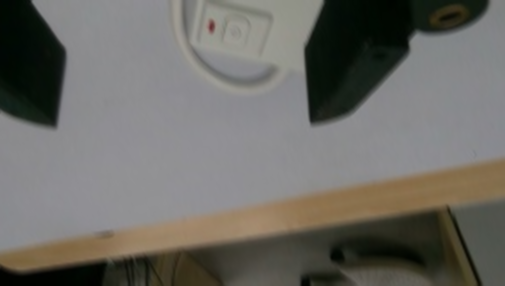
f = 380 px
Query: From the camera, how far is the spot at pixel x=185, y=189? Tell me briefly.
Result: Its depth is about 36.9 centimetres.
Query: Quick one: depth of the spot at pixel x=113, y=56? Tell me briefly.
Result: That's 25.2 centimetres.
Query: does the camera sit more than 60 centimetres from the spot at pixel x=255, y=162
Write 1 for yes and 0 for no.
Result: 0
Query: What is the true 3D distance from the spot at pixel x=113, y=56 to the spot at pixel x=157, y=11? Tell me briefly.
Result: Approximately 5.1 centimetres.
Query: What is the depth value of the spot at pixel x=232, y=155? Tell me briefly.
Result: 32.9 centimetres.
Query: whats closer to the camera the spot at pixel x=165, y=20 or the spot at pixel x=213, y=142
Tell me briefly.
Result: That's the spot at pixel x=165, y=20.
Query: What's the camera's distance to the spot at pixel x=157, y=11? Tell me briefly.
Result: Depth: 22.6 centimetres.
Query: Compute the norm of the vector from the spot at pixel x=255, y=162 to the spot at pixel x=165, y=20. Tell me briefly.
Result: ~15.1 centimetres
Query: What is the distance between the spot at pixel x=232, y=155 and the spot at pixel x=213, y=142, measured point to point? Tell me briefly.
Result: Approximately 2.2 centimetres.
